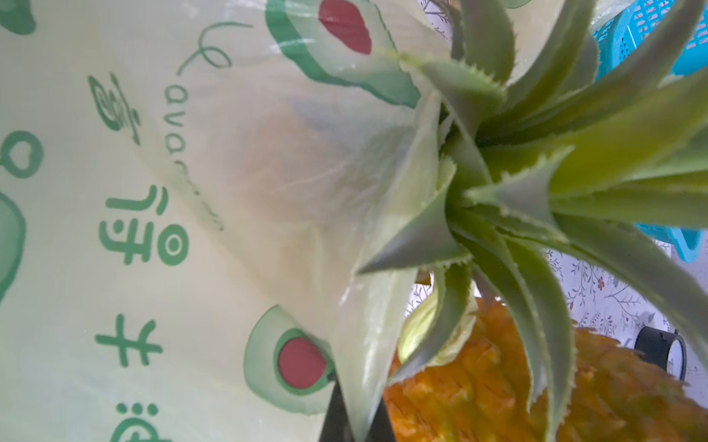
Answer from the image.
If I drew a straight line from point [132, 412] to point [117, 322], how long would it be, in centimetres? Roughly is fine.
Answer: Around 5 cm.
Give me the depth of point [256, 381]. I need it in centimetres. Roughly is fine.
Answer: Around 21 cm.
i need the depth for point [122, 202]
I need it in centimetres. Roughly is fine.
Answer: Around 18 cm.
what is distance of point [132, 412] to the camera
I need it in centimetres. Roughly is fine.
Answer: Around 19 cm.
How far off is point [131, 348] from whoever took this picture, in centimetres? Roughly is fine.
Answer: Around 19 cm.
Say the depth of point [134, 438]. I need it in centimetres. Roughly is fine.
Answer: Around 19 cm.
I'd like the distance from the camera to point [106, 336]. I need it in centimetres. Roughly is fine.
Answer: Around 18 cm.
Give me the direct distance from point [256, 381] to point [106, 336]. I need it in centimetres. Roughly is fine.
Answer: Around 8 cm.
